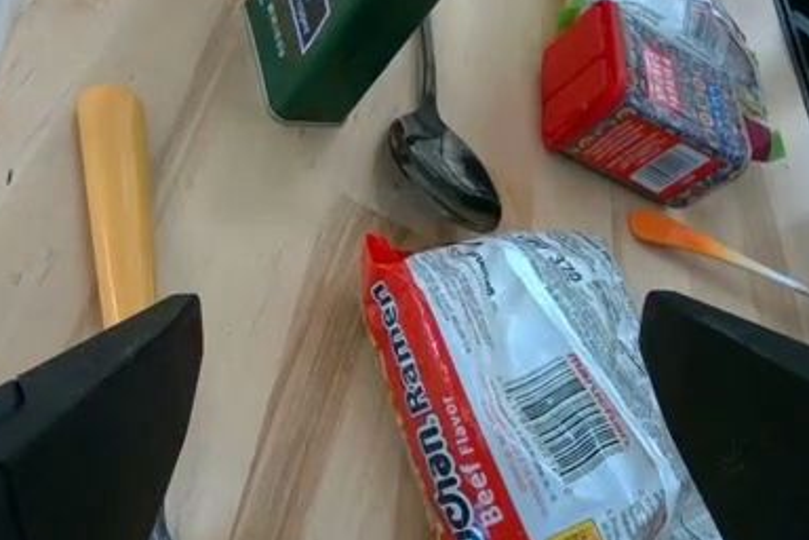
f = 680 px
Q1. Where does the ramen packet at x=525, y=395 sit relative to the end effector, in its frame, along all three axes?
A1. right by 0.035 m, down by 0.059 m and forward by 0.062 m

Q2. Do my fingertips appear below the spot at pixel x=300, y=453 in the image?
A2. no

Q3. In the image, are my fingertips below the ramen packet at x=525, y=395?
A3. no

